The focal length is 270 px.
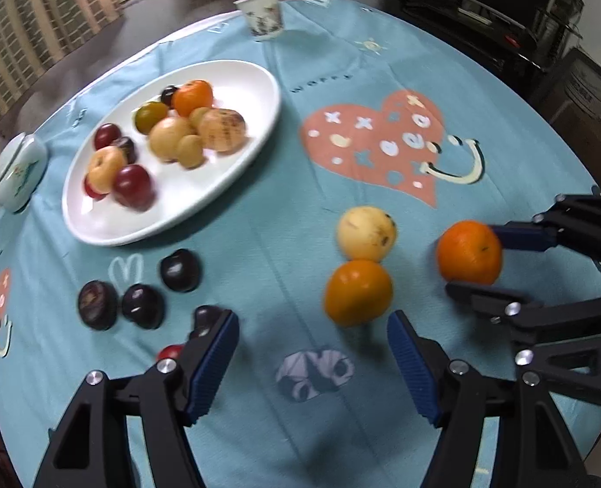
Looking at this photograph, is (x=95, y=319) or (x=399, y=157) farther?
(x=399, y=157)

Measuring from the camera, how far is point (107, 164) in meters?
0.19

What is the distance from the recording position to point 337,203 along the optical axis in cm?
19.6

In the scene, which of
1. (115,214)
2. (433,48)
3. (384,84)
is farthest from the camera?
(433,48)

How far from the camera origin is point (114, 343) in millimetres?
166

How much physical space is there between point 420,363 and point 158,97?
375 millimetres

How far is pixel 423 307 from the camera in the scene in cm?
16.1

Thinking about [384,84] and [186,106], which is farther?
[384,84]

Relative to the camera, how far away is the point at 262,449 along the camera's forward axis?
13.0 cm

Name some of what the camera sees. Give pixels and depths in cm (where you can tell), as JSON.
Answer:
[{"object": "lidded ceramic jar", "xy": [18, 172]}, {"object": "white oval plate", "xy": [243, 77], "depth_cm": 25.3}, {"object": "pale yellow fruit", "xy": [366, 232], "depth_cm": 15.3}, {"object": "paper cup", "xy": [262, 14]}, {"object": "small red fruit", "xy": [169, 352]}]

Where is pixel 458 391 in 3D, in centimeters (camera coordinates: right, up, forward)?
(4.7, -4.5, 6.1)

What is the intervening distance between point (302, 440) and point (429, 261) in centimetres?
14.7

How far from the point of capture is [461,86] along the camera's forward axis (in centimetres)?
24.1

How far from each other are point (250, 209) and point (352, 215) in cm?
8.0

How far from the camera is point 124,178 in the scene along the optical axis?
0.587 ft

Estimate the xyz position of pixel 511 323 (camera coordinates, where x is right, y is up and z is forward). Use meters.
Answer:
(0.097, -0.037, 0.091)

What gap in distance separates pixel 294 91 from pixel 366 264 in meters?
0.22

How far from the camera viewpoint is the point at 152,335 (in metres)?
0.17
